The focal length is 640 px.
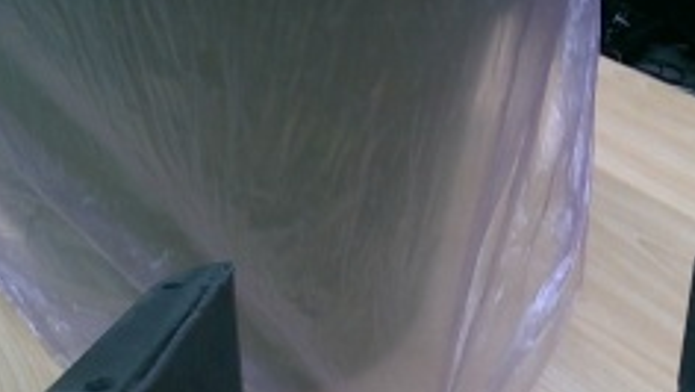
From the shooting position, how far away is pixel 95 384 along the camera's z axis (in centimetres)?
6.6

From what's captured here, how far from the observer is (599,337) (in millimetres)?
270

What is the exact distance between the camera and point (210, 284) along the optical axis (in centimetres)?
9.1

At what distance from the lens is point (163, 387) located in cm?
7.0

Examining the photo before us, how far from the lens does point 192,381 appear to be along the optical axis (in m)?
0.08

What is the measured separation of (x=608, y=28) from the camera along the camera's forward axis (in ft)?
5.99

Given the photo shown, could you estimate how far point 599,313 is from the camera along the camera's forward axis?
281 mm

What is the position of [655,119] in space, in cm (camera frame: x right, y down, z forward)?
(21.1, -5.3, 42.7)

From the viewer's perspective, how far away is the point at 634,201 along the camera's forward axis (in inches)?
13.82

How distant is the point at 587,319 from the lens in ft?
0.91
